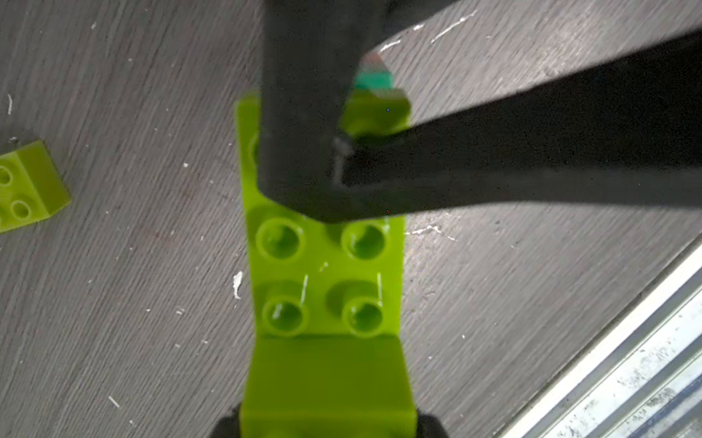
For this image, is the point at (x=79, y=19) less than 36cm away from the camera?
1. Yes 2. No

1. Yes

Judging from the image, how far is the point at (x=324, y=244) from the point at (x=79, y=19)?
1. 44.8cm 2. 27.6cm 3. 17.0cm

3. 17.0cm

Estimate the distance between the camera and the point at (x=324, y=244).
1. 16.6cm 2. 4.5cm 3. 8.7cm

3. 8.7cm

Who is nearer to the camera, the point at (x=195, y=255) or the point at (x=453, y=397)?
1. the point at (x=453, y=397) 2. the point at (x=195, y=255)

2. the point at (x=195, y=255)

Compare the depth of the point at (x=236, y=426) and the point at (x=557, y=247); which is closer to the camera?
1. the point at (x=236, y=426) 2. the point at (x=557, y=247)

1. the point at (x=236, y=426)

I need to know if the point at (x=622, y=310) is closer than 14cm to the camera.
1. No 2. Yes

1. No

